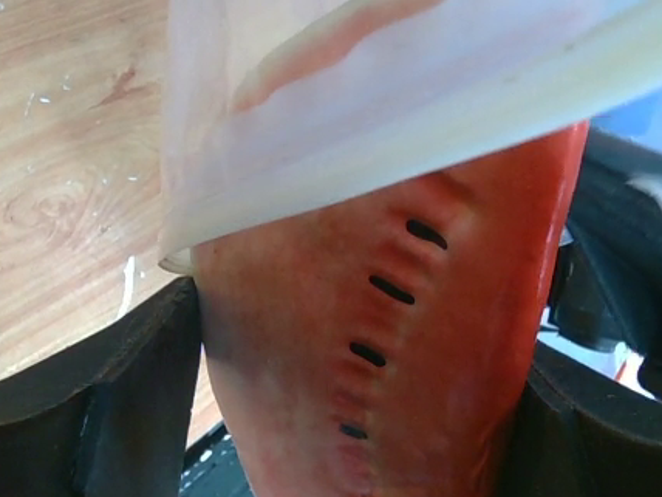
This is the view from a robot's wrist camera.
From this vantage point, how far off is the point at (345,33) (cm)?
9.9
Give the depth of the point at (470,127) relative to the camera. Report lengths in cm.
8.8
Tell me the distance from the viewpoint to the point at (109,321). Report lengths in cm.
30.5
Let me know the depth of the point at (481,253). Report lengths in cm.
9.3
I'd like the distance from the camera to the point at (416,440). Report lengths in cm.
10.7
